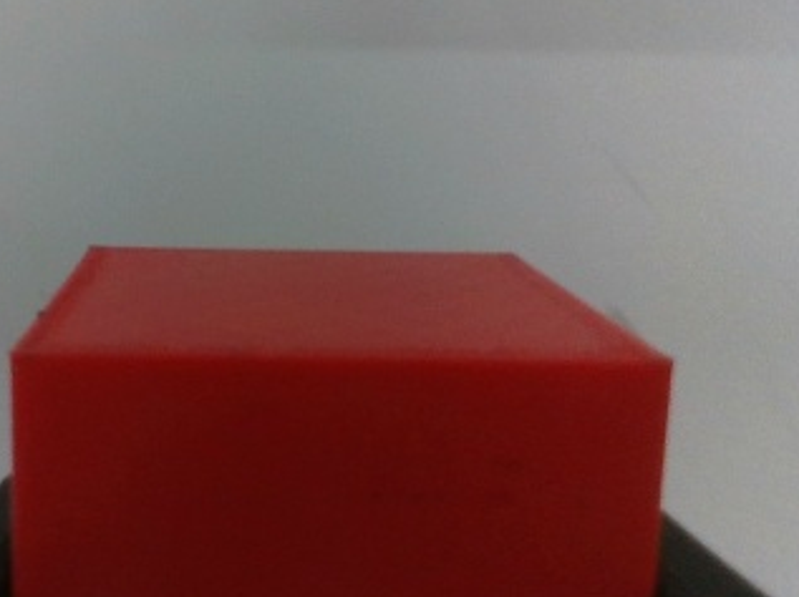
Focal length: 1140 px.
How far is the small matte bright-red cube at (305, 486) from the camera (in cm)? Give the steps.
True size ~ 5.4 cm
Endpoints: (13, 486), (661, 486)
Apparent size = 661 - 13 = 648 px
Depth = focal length * true size / apparent size = 1140 * 5.4 / 648 = 9.5 cm
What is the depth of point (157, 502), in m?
0.092
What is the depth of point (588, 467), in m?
0.094
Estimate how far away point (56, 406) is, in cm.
9.2
